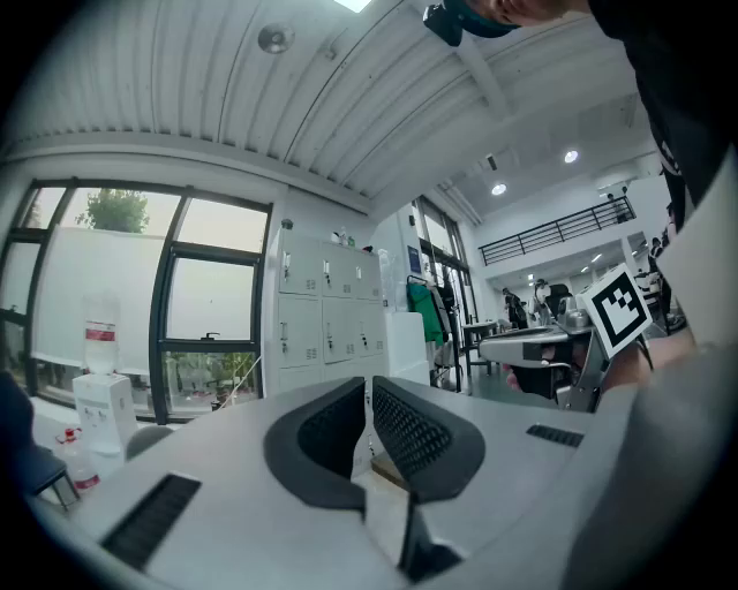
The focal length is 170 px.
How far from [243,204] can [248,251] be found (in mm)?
631

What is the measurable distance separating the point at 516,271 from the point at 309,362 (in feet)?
27.048

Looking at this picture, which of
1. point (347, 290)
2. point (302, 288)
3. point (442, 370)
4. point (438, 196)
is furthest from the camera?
point (438, 196)

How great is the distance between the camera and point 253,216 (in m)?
1.735

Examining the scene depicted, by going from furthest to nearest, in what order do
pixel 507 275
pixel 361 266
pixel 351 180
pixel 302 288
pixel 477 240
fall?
pixel 477 240
pixel 507 275
pixel 351 180
pixel 361 266
pixel 302 288

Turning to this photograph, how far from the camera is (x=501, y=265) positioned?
21.079 feet

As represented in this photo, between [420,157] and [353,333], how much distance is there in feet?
6.845

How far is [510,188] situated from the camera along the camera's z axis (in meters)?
5.260

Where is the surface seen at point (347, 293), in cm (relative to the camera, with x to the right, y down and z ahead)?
(-17.7, 1.1, 137.7)

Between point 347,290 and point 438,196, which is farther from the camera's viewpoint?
point 438,196

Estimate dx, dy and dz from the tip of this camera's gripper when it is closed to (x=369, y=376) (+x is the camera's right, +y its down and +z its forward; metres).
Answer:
(-0.011, 0.632, 1.219)

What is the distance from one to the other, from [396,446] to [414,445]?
1.4cm

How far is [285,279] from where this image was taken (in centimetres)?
107.6

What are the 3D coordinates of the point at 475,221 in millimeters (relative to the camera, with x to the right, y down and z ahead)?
(5028, -3340, 7241)

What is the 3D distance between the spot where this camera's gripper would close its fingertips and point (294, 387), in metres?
1.110

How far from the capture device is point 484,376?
2225mm

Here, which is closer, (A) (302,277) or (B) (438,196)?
(A) (302,277)

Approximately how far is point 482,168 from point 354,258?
642.1 cm

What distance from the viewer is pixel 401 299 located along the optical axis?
192.6 centimetres

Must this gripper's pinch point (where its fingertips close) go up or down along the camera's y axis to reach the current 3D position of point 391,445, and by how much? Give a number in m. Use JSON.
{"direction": "down", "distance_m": 0.028}

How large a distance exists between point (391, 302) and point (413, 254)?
5.549 ft

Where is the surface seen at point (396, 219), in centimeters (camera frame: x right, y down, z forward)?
(47.6, -131.8, 301.7)

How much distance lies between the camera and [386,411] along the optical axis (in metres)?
0.084

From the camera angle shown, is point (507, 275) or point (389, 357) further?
point (507, 275)

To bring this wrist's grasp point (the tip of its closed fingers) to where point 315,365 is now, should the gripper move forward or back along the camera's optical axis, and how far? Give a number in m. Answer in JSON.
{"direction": "forward", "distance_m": 0.967}

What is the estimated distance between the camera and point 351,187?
7.274 ft

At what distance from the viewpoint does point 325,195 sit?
2.006 metres
